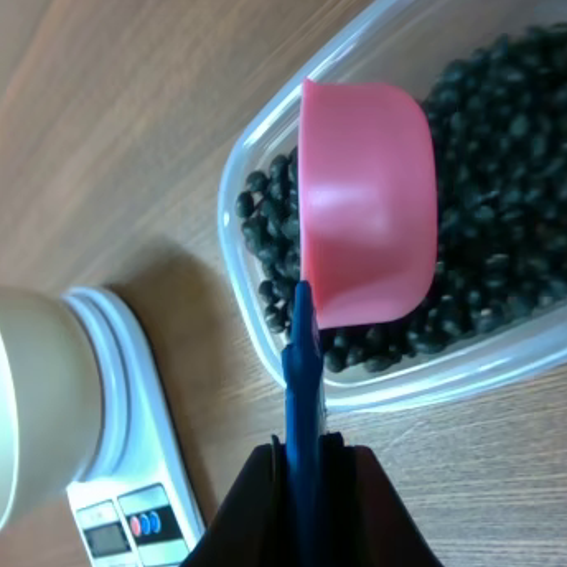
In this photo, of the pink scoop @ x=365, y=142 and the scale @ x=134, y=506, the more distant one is the scale.
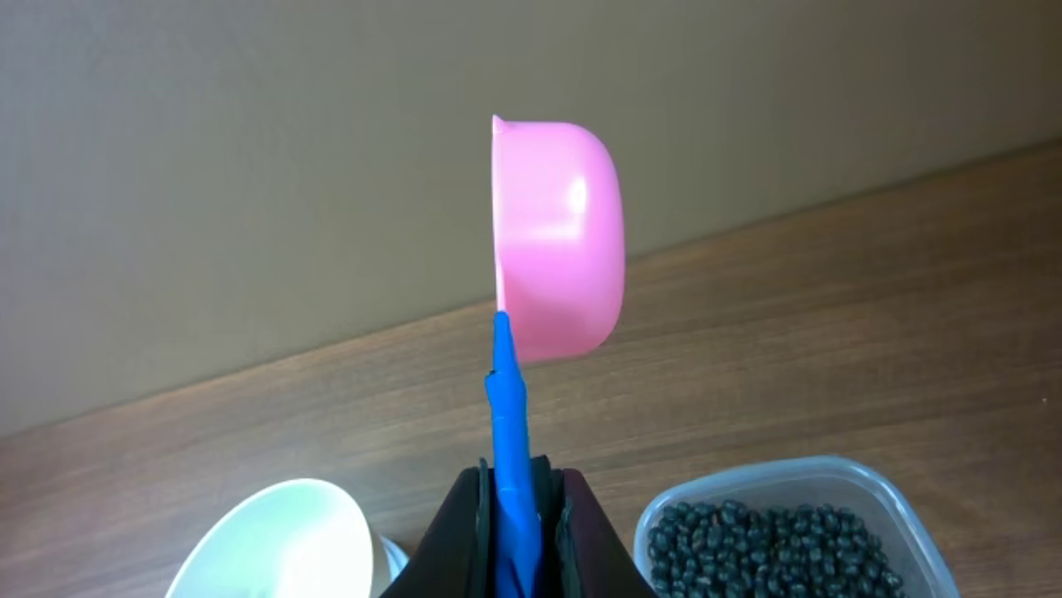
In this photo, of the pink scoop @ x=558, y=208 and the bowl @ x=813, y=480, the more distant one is the bowl.
